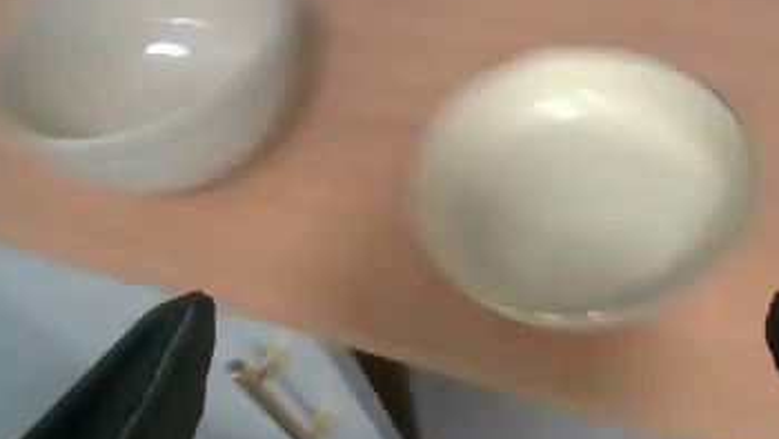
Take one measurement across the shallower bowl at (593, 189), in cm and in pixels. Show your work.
Real span ≈ 14.0 cm
Endpoints: (410, 189), (753, 189)
Span in pixels = 753 − 410 = 343 px
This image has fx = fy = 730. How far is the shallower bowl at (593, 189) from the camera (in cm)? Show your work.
Distance = focal length × real span / span in pixels = 730 × 14.0 / 343 = 29.8 cm
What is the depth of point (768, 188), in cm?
30.5
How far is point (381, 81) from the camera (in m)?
0.379
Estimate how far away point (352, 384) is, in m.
0.447
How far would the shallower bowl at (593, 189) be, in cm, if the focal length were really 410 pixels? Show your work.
Distance = focal length × real span / span in pixels = 410 × 14.0 / 343 = 16.7 cm
